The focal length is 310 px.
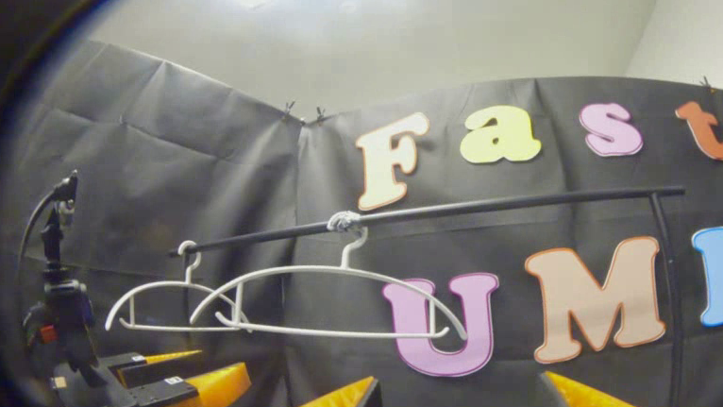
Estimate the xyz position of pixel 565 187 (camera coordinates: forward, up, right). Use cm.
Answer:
(63.3, 6.6, 50.5)

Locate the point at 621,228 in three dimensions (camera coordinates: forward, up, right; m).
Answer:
(0.508, -0.040, 0.597)

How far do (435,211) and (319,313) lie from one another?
0.564 meters

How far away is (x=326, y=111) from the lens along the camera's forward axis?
1.273m

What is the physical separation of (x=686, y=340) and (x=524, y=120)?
0.833 metres

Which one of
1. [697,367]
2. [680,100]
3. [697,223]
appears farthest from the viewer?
[680,100]

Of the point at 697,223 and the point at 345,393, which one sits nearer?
the point at 345,393

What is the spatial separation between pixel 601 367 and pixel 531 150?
2.193ft

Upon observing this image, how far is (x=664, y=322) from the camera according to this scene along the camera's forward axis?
35.2 cm

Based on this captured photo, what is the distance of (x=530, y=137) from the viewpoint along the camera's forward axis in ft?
2.457

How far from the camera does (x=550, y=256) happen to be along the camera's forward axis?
55.1cm

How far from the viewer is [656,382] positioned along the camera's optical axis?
0.294 meters

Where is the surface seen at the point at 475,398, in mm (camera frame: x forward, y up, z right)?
(516, -508, 232)

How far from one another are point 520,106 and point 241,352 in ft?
3.811

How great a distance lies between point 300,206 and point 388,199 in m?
0.319

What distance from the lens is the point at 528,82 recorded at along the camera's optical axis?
2.853 feet

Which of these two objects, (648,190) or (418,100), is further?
(418,100)

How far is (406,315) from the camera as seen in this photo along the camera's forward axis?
0.689m

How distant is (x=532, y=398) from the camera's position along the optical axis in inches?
17.64

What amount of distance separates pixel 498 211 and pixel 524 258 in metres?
0.150

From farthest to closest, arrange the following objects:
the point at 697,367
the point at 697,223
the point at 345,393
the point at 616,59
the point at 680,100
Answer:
the point at 616,59 > the point at 680,100 > the point at 697,223 > the point at 697,367 > the point at 345,393

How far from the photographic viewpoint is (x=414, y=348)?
644 millimetres

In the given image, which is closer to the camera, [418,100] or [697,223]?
[697,223]
